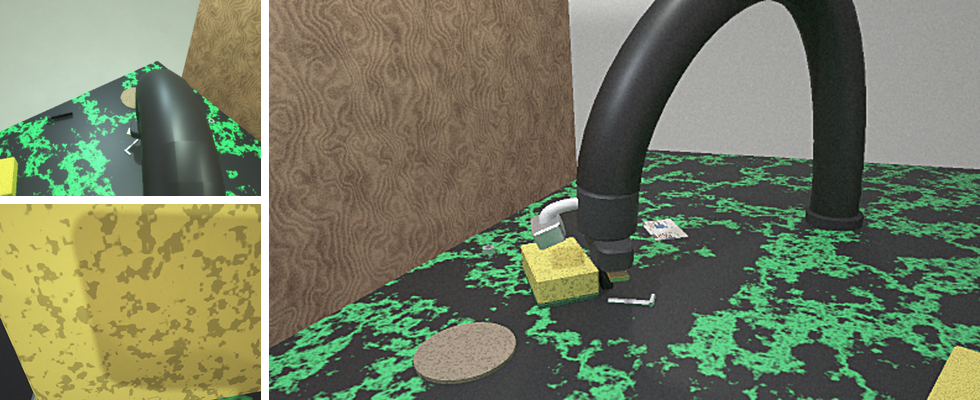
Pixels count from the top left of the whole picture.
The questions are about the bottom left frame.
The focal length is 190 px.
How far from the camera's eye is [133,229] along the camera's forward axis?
0.034 meters

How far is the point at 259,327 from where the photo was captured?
43 mm

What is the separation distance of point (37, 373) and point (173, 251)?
0.132 ft

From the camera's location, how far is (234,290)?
0.039 meters

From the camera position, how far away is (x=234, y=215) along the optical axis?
3.4 cm

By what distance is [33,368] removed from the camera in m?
0.043

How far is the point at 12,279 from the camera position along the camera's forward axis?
0.116 feet

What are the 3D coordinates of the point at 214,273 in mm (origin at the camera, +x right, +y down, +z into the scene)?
(17, -6, 38)

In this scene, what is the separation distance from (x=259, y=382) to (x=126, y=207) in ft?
0.175

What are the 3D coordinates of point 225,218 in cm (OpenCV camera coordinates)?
(1.8, -1.5, 3.4)

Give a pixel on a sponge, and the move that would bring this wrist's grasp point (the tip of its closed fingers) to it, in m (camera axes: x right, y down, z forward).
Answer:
(133, 299), offset (-0.005, -0.034, -0.051)

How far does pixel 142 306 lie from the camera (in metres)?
0.039

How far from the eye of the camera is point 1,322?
0.078 meters
